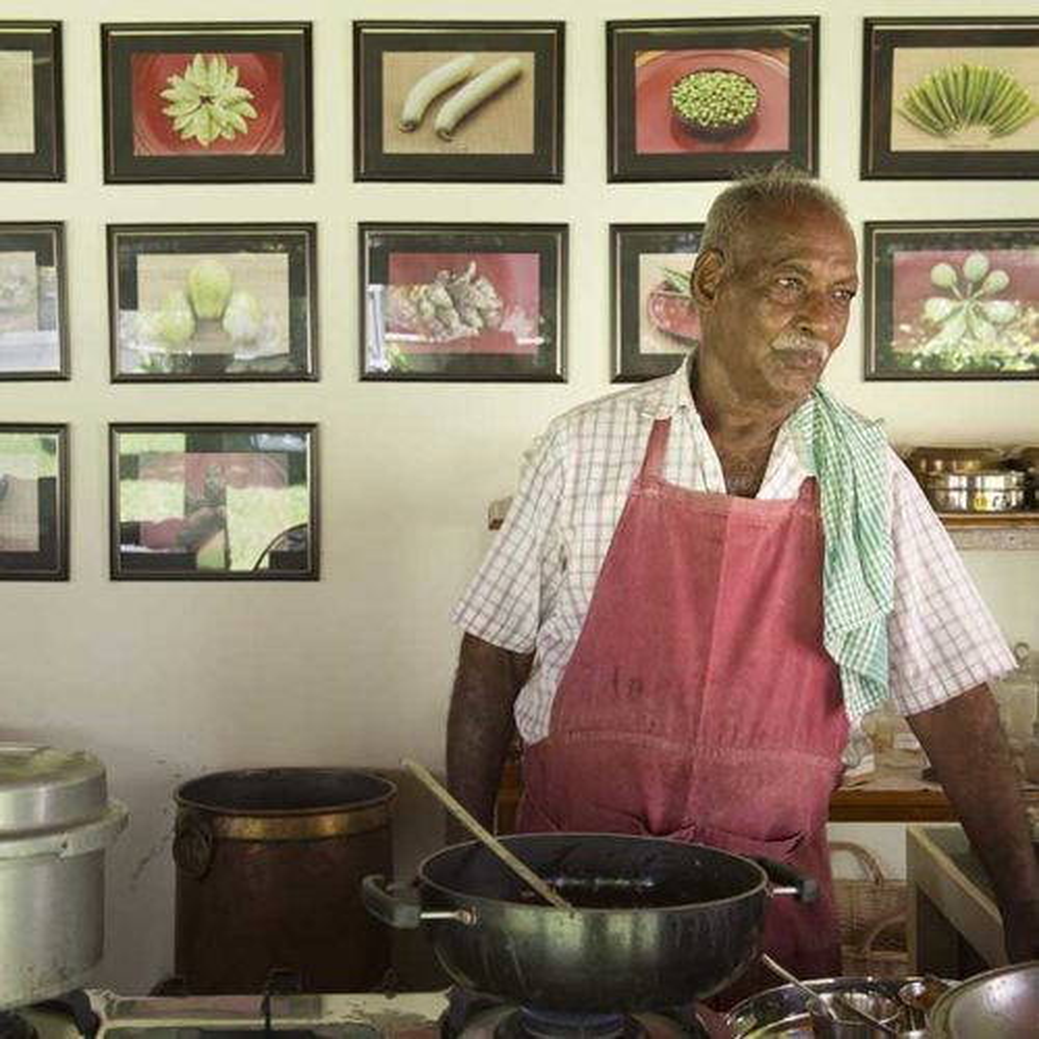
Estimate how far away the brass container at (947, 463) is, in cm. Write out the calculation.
Edge pixels: (912, 473), (1003, 452)
True size ≈ 22.4 cm
Size in pixels = √((1003 - 912)² + (473 - 452)²) = 93 px
Focal length ≈ 1480 px
Depth = focal length · true size / size in pixels = 1480 · 22.4 / 93 = 356.5 cm
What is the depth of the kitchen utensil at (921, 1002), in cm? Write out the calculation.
Edge pixels: (947, 981), (914, 1028)
True size ≈ 6.4 cm
Size in pixels = √((947 - 914)² + (1028 - 981)²) = 57 px
Depth = focal length · true size / size in pixels = 1480 · 6.4 / 57 = 166.2 cm
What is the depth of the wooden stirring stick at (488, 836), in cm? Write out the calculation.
Edge pixels: (405, 760), (563, 910)
True size ≈ 22.0 cm
Size in pixels = √((563 - 405)² + (910 - 760)²) = 218 px
Depth = focal length · true size / size in pixels = 1480 · 22.0 / 218 = 149.4 cm
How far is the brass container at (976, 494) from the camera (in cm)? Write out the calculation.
Edge pixels: (926, 494), (1025, 491)
True size ≈ 23.5 cm
Size in pixels = √((1025 - 926)² + (494 - 491)²) = 99 px
Depth = focal length · true size / size in pixels = 1480 · 23.5 / 99 = 351.3 cm
